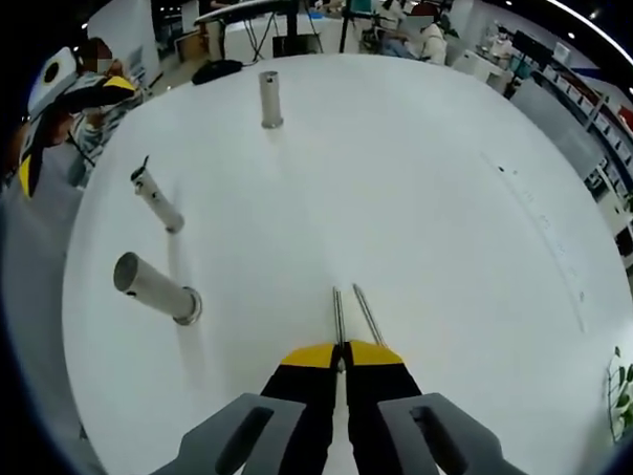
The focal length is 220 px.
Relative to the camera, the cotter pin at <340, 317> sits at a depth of 12.8 centimeters.
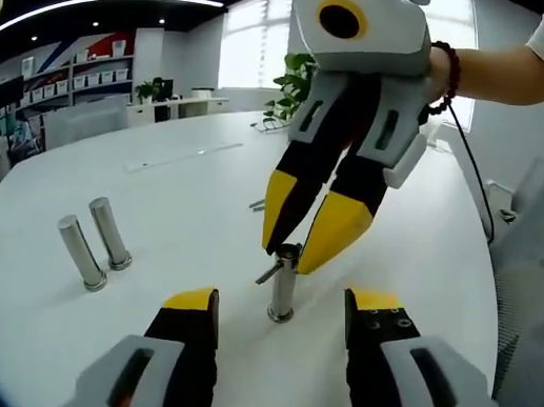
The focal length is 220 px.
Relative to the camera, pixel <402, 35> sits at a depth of 6.7 centimeters.
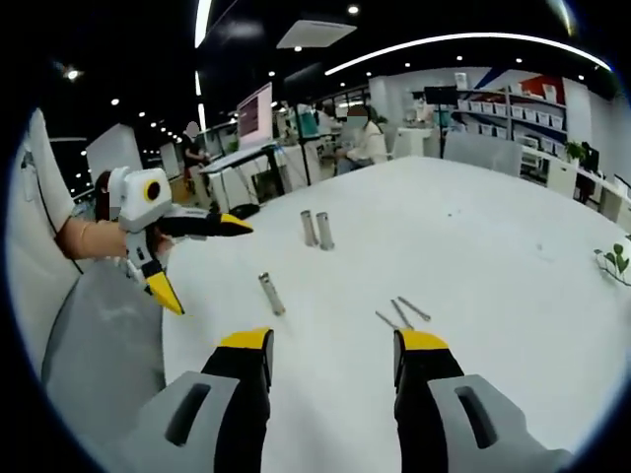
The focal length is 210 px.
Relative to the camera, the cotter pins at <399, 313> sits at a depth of 22.5 centimeters.
